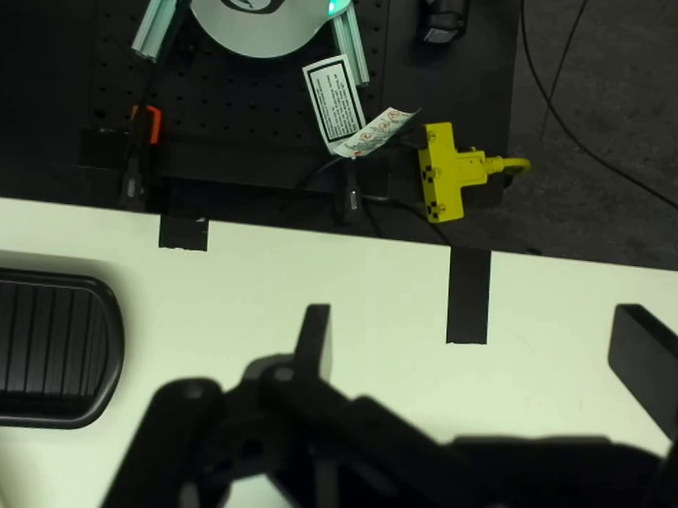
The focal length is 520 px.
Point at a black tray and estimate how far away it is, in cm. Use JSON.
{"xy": [18, 337], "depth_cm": 52.6}
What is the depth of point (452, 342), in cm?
61.1
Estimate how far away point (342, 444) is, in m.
0.088
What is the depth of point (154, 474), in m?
0.086
